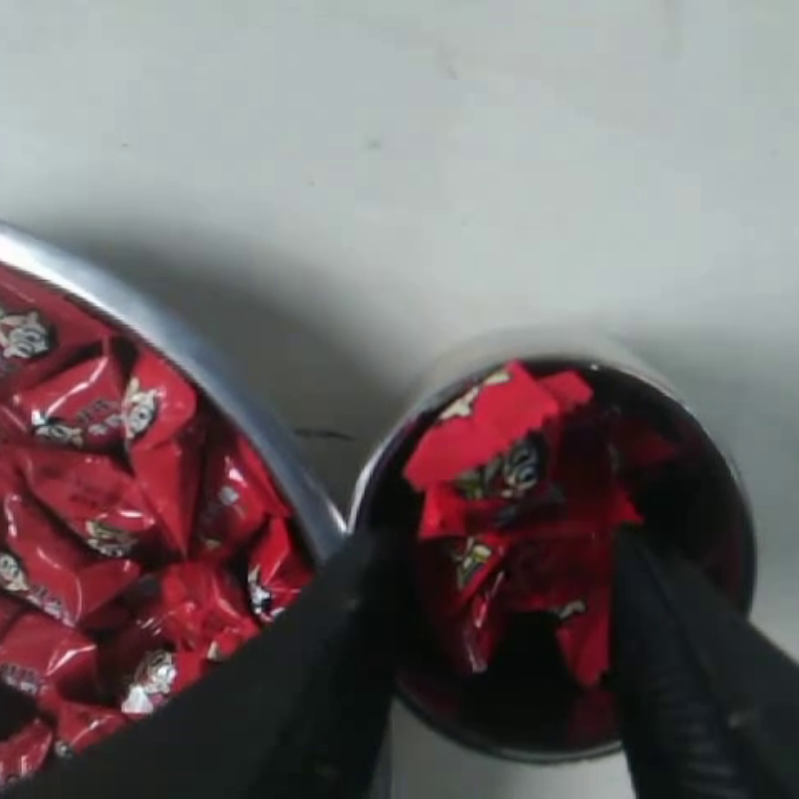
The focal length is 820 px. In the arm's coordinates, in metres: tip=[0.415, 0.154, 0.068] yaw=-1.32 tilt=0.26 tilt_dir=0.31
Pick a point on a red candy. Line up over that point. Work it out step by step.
Red candy: at (35, 565)
Going straight down, the gripper lands at: (508, 538)
Error right in the picture ≈ -0.108 m
Error up in the picture ≈ -0.024 m
Picture right, in the arm's axes = (cos(yaw), sin(yaw)) = (cos(-1.32), sin(-1.32)) = (0.248, -0.969)
Picture up, in the arm's axes = (-sin(yaw), cos(yaw)) = (0.969, 0.248)
Move = error right × picture right + error up × picture up = -0.108 × (0.248, -0.969) + (-0.024) × (0.969, 0.248) = (-0.050, 0.099) m
Target = tip + move = (0.415, 0.154) + (-0.050, 0.099) = (0.365, 0.253) m
Length of the move = √((-0.050)² + 0.099²) = 0.111 m
Lined up before moving (within 0.02 m)? 0.111 ≥ 0.02, so no
